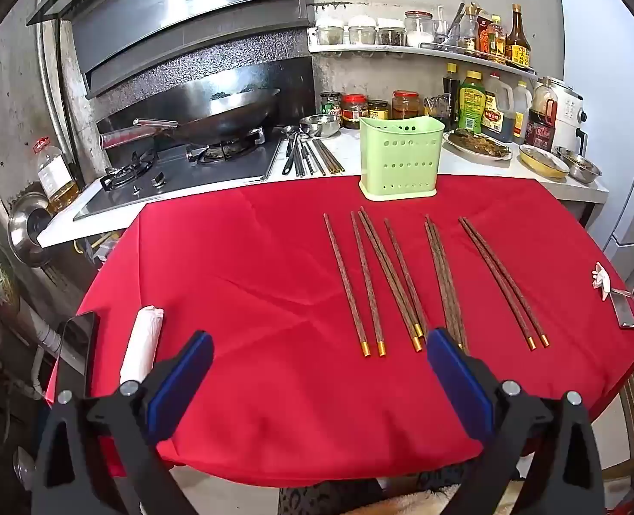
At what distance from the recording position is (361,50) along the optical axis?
57.3 centimetres

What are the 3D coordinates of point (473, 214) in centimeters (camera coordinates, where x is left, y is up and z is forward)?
(-27.6, 7.6, 40.6)

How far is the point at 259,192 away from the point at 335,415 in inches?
16.72

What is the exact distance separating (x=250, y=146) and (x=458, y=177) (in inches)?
21.85

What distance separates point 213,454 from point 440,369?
0.720ft

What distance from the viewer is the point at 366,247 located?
367mm

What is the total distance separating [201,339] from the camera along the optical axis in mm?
100

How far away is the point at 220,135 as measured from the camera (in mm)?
586

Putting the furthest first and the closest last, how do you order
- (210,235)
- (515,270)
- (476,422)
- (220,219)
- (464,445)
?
(220,219)
(210,235)
(515,270)
(464,445)
(476,422)

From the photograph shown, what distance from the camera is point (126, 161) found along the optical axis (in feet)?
2.914

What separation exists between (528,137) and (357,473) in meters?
1.034

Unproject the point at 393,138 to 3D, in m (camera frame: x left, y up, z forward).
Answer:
(-0.119, 0.187, 0.376)

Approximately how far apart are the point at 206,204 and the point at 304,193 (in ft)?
0.667

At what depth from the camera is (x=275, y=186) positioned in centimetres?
52.3

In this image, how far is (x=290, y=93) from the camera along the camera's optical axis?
2.525 feet

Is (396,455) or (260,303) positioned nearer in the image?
(396,455)

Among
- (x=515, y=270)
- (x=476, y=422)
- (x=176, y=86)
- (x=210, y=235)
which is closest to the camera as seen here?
(x=476, y=422)

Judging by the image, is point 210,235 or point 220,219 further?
point 220,219

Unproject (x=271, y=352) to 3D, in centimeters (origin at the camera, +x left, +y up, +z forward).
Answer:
(4.8, -10.0, 26.3)

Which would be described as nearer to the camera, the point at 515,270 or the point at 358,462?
the point at 358,462

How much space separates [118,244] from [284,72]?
2.343ft

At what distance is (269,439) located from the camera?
19.6 centimetres

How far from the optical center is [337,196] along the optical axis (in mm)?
474
